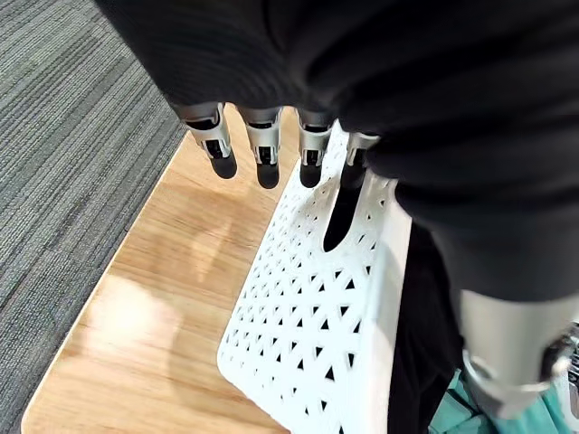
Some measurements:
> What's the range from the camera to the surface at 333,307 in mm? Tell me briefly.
Roughly 113 mm.
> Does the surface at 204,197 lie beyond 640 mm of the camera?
no
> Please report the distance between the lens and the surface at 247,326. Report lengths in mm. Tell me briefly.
188 mm or so.
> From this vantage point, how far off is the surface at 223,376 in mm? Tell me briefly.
It's 214 mm away.
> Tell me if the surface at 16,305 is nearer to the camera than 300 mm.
no
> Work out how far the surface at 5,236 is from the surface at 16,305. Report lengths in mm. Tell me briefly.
Roughly 179 mm.
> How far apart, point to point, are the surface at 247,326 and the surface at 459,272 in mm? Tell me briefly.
Somewhere around 150 mm.
